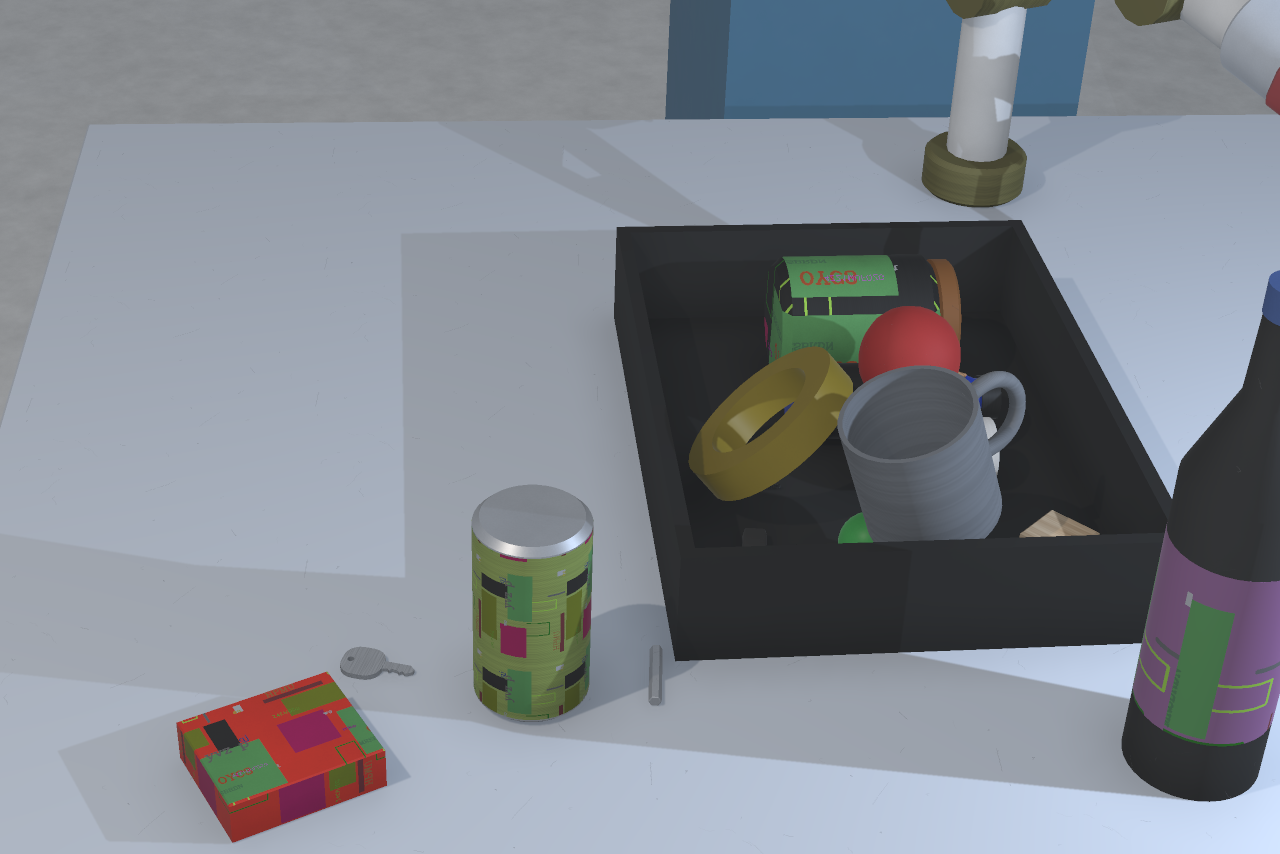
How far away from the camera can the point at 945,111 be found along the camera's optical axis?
2.448 m

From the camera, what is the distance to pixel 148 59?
3745mm

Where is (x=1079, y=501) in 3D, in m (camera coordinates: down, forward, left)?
(0.049, 1.373, -0.287)

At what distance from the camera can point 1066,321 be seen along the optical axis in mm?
1426

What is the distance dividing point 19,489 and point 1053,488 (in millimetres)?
672

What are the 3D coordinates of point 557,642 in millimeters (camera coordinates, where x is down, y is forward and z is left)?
(118, 1146, 45)

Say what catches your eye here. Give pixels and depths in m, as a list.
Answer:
- can [531, 602]: 1.127 m

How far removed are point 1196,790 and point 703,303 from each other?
0.564 m

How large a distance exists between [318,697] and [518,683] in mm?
109

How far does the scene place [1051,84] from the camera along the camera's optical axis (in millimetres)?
2441

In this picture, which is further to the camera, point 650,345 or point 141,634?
point 650,345

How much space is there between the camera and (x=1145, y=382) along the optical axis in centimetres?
150.7

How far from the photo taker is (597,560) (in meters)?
1.307

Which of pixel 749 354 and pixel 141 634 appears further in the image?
pixel 749 354

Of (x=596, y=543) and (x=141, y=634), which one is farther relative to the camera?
(x=596, y=543)

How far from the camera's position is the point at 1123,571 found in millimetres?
1224

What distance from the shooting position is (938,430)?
127.5 centimetres

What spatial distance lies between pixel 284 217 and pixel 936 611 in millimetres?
695
